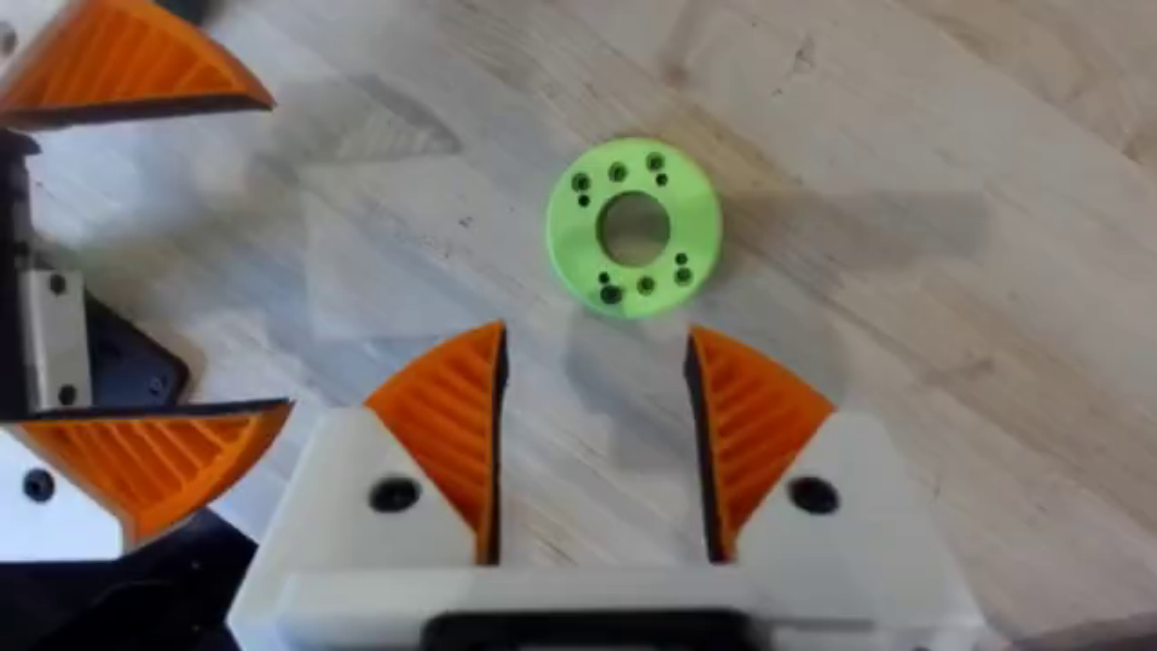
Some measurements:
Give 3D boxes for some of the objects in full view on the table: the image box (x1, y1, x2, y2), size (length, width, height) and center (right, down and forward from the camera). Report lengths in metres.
- green ring: [546, 137, 721, 318]; [0.086, 0.085, 0.022]; [0.028, -0.050, 0.339] m

